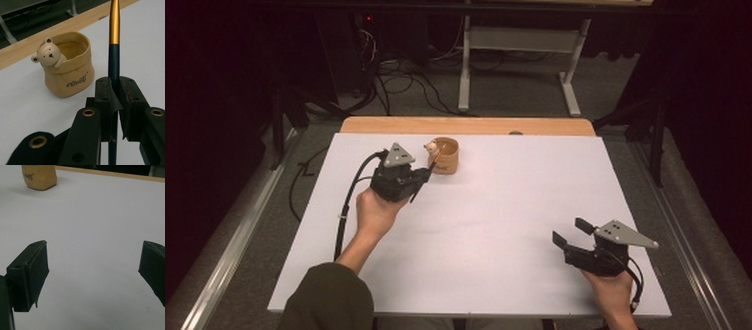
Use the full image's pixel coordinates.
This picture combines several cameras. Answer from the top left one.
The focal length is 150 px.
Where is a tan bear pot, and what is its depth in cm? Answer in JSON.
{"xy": [67, 64], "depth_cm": 20.2}
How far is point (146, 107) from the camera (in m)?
0.076
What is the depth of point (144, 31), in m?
0.365
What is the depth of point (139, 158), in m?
0.194
